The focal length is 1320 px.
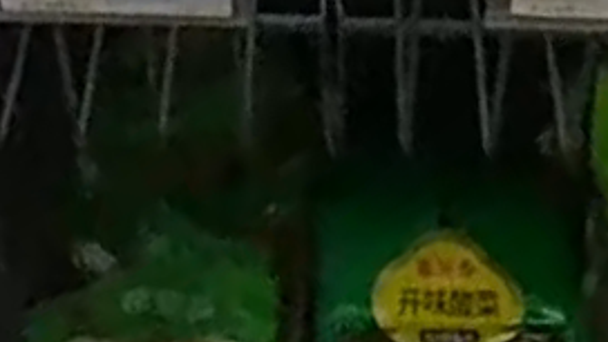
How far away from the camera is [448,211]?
75.2 centimetres

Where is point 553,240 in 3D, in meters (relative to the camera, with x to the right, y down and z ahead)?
(0.143, 0.040, 0.753)

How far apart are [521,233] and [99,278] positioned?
0.24 meters

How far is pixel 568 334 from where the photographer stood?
2.409ft

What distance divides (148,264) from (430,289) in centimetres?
15.5

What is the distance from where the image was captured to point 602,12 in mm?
420

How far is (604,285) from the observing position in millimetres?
757

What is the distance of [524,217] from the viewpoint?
0.75 meters

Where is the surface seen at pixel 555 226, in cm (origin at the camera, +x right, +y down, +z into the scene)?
(14.4, 3.2, 75.2)

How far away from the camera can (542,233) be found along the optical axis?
0.75 m

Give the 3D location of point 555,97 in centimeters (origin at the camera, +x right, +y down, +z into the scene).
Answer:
(14.0, -4.1, 73.9)

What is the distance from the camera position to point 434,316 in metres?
0.72

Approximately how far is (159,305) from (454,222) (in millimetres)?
177

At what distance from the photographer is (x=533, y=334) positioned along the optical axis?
0.72 m

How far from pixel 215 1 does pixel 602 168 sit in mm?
383

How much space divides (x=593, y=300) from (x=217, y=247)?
0.23 meters

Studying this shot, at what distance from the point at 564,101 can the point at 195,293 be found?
0.764 feet

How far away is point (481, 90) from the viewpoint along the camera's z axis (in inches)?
28.98
